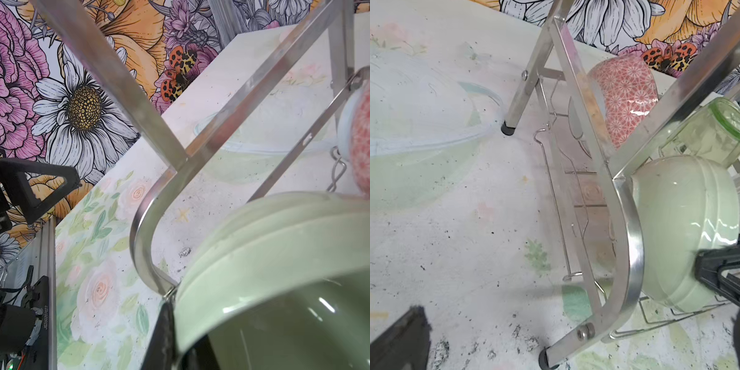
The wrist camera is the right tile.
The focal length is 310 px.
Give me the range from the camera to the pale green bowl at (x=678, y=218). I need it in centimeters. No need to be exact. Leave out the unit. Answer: 20
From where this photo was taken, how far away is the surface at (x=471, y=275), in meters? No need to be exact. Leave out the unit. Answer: 0.28
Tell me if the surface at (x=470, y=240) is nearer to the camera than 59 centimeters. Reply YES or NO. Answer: YES
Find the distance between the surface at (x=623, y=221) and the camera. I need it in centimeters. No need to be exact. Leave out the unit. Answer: 17
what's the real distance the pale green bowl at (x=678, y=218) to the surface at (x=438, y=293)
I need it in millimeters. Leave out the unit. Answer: 190
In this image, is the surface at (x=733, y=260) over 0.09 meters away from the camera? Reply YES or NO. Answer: YES
